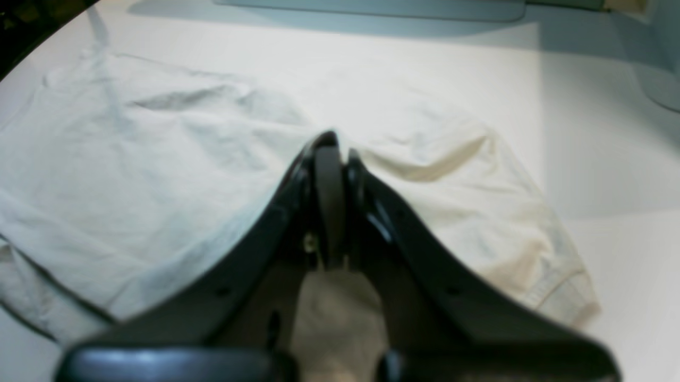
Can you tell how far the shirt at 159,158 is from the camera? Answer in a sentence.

In camera coordinates, the shirt at 159,158 has a depth of 30.8 centimetres.

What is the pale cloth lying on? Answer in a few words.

On a white surface

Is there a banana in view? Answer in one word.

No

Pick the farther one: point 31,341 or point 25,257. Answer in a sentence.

Seen from the camera, of point 31,341 and point 25,257 the further one is point 25,257.

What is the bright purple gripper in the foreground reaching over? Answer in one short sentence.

The gripper is black, not purple, and it is over a pale piece of cloth.

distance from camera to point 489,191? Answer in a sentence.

Relative to the camera, point 489,191 sits at a depth of 24.9 centimetres.

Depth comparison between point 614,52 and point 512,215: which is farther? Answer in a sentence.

Ranking point 614,52 and point 512,215 by depth, the farther comes out as point 614,52.

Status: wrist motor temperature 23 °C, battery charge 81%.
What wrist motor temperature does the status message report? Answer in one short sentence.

The wrist motor temperature is 23 °C.

